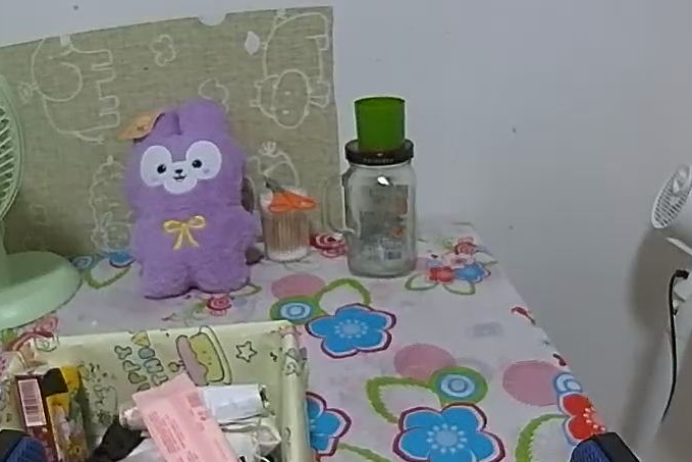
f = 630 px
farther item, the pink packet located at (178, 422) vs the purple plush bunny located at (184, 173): purple plush bunny
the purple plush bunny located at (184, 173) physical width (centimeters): 12.4
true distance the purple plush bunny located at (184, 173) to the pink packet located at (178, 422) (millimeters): 355
